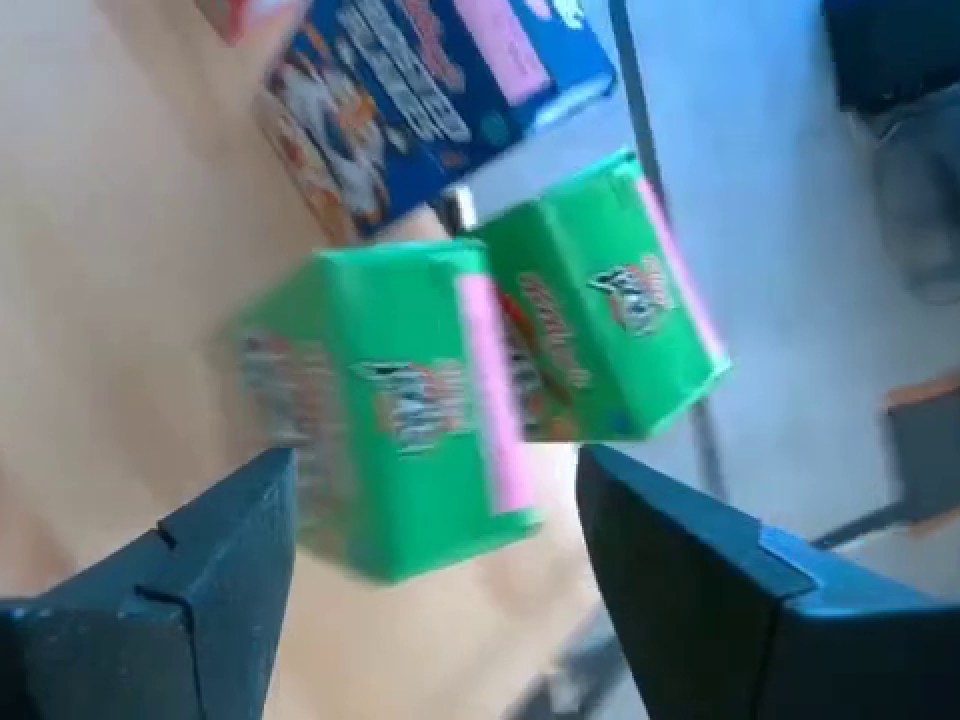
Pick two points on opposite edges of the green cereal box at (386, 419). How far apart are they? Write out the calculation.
Real size ≈ 6.7 cm
Edges: (353, 250), (417, 573)
Apparent size = √((417 - 353)² + (573 - 250)²) = 329 px
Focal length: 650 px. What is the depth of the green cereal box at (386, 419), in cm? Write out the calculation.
Depth = focal length × real size / apparent size = 650 × 6.7 / 329 = 13.2 cm
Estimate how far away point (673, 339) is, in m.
0.172
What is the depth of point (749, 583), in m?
0.063
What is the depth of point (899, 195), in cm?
254.9
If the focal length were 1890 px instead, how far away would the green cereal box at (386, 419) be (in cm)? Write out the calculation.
Depth = focal length × real size / apparent size = 1890 × 6.7 / 329 = 38.5 cm
